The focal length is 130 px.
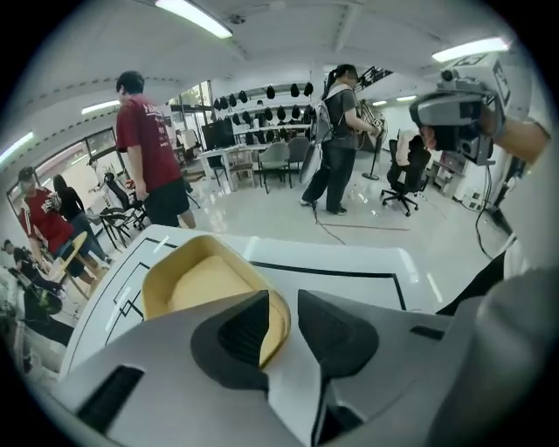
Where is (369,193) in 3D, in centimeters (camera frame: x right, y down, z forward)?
(154.5, -55.6, 205.3)

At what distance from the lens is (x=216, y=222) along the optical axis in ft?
5.845

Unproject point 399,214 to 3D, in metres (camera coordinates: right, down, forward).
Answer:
(1.757, -0.156, 1.578)

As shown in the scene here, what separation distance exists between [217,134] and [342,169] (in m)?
2.260

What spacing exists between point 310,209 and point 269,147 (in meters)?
1.094

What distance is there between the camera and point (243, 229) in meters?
1.634

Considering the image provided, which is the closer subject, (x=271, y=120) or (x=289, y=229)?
(x=289, y=229)

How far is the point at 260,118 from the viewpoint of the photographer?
2.215 meters

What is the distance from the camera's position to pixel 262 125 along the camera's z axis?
2310 millimetres

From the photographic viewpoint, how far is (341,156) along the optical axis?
46.71 inches

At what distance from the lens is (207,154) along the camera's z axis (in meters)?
2.061

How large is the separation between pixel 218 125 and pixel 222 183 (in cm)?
127.6

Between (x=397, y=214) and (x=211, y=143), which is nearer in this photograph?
(x=397, y=214)

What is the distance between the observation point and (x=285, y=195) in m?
2.187

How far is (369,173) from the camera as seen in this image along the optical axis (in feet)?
8.903

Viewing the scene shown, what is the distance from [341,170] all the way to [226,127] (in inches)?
90.17

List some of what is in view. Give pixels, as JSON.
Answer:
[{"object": "container", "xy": [203, 282]}]

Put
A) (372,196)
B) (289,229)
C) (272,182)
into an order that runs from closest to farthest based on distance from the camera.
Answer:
(289,229), (372,196), (272,182)
